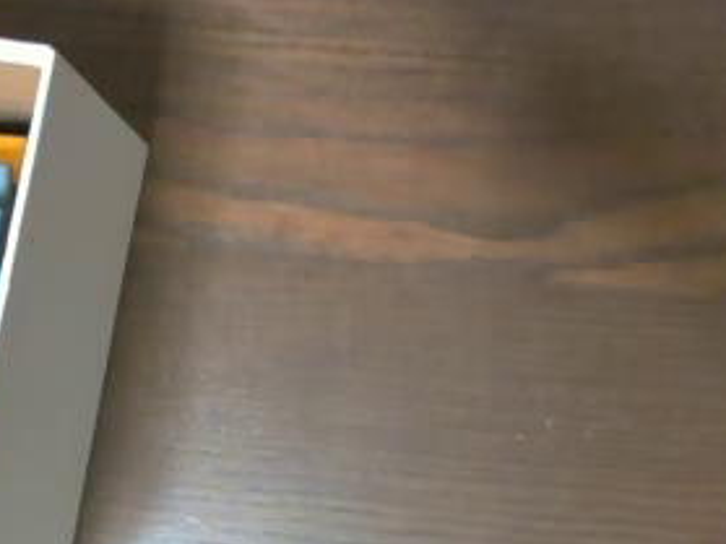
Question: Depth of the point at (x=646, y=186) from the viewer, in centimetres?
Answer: 32.3 cm

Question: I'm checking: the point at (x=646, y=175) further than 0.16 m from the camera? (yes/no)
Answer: Yes

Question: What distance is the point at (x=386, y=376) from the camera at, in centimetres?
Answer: 31.6 cm

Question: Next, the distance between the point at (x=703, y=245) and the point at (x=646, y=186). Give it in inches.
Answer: 1.2 in

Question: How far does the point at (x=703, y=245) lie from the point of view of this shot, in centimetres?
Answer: 32.0 cm

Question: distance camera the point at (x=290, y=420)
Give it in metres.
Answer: 0.314 m

